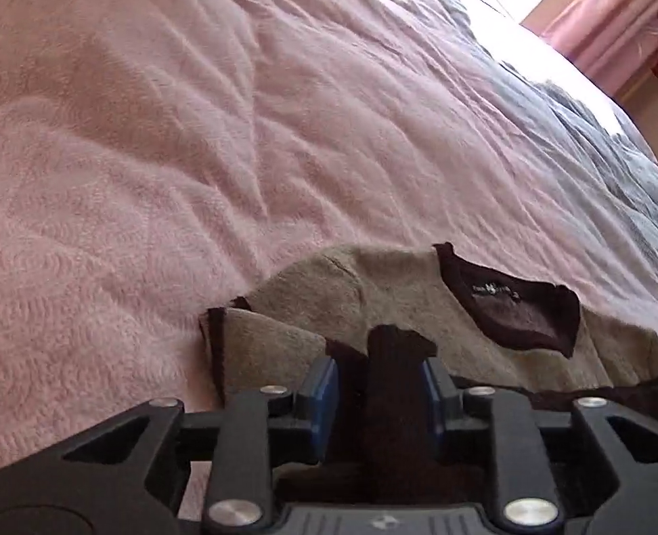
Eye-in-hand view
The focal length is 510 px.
[request] depth from camera for the pink bedspread located at (94,155)
Measure in cm.
[reply] 24.8
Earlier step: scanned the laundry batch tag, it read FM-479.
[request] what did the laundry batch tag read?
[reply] FM-479
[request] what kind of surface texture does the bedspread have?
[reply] wavy, quilted-looking lines
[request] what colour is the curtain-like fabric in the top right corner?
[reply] It's pink.
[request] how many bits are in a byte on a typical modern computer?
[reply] 8 bits
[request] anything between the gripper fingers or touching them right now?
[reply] dark part of a garment
